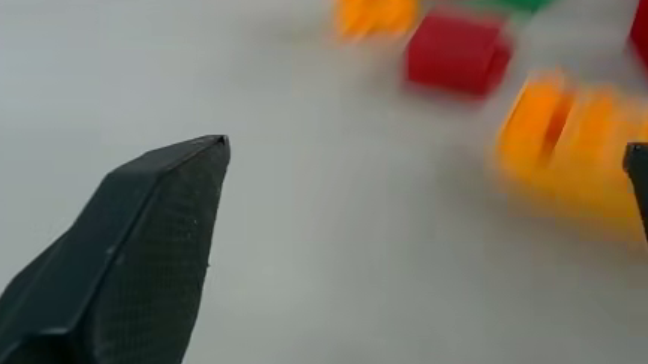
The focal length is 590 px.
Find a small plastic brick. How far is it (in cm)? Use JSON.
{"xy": [458, 53], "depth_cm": 19.4}
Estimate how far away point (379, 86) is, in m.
0.204
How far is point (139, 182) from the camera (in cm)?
7.4
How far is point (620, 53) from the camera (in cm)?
21.6
